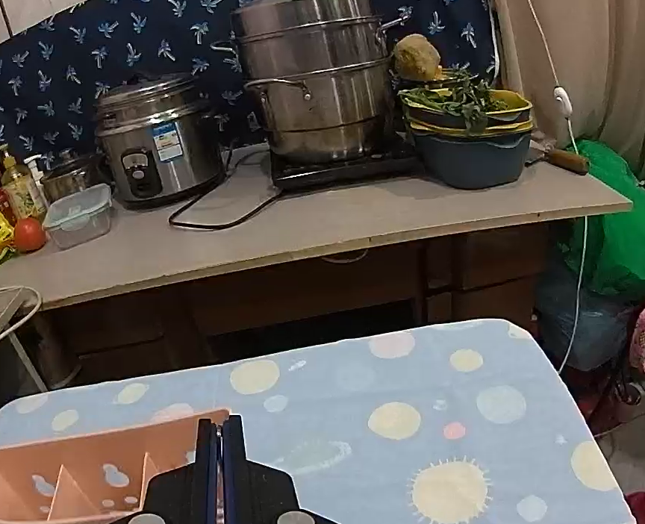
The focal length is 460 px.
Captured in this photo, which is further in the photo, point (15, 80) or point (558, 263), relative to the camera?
point (15, 80)

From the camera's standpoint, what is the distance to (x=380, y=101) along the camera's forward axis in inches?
32.71

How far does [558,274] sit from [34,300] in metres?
1.03

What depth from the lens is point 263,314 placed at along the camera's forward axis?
0.83 meters

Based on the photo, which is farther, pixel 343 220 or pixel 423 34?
pixel 423 34

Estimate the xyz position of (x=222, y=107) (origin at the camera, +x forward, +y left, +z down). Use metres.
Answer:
(1.135, 0.241, -0.405)

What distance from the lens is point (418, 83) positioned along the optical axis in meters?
0.91

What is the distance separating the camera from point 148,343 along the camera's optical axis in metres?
0.85

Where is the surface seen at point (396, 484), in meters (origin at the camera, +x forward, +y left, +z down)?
(0.340, -0.066, 0.174)

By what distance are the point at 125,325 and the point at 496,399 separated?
0.69 m

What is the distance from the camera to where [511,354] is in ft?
1.50

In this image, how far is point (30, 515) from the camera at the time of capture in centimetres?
24.7

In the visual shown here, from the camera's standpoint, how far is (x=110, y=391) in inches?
19.28

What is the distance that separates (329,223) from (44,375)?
1.970 ft

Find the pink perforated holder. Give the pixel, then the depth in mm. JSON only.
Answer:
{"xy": [75, 481], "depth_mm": 251}

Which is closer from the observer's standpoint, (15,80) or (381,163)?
(381,163)

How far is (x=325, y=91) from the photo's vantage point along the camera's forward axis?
2.533ft

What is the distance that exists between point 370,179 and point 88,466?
71.9cm
